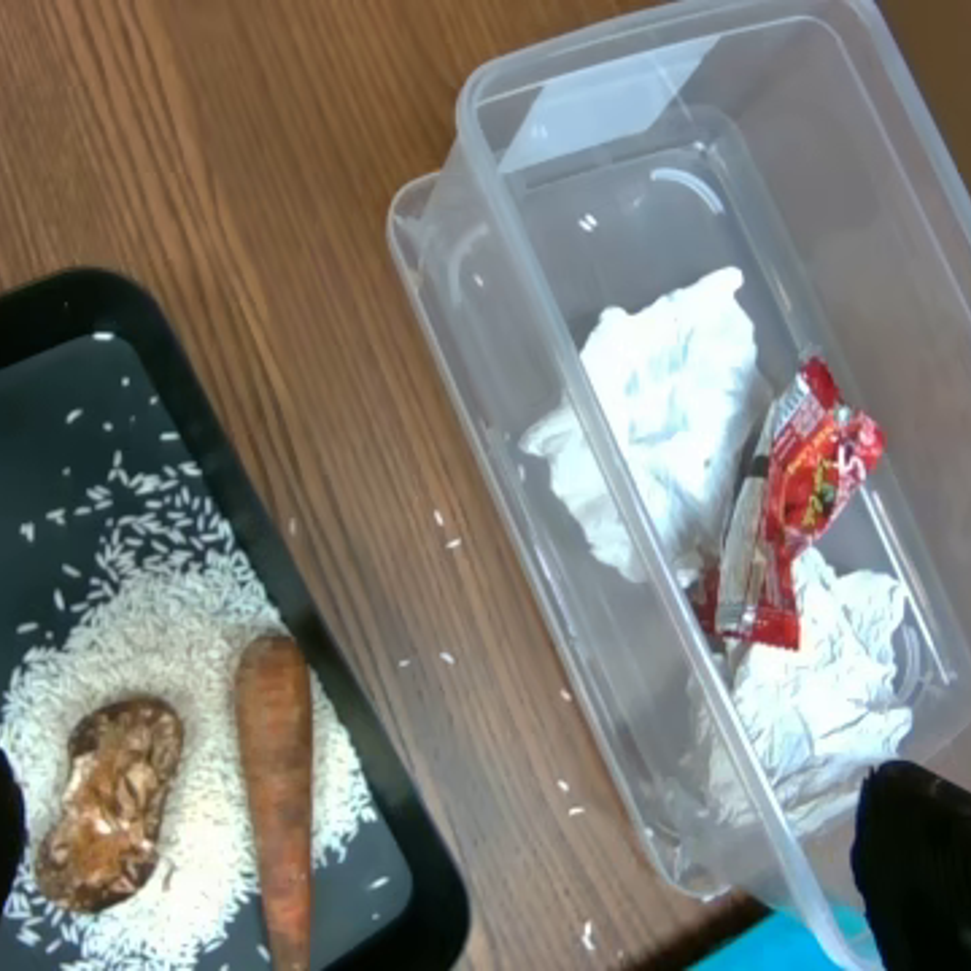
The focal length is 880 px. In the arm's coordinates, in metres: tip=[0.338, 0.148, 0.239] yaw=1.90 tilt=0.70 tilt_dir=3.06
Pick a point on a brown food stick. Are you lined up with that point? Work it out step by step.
Brown food stick: at (273, 705)
Spot straight below the gripper: (235, 690)
Offset right in the picture ≈ 0.011 m
Offset up in the picture ≈ -0.004 m
Picture right, in the arm's axes = (cos(yaw), sin(yaw)) = (cos(1.90), sin(1.90)) = (-0.323, 0.946)
Picture up, in the arm's axes = (-sin(yaw), cos(yaw)) = (-0.946, -0.323)
Move = offset right × picture right + offset up × picture up = 0.011 × (-0.323, 0.946) + (-0.004) × (-0.946, -0.323) = (0.000, 0.012) m
Target = tip + move = (0.338, 0.148) + (0.000, 0.012) = (0.338, 0.160) m
Distance to move = √(0.000² + 0.012²) = 0.012 m
Lined up (within 0.02 m)? 0.012 < 0.02, so yes
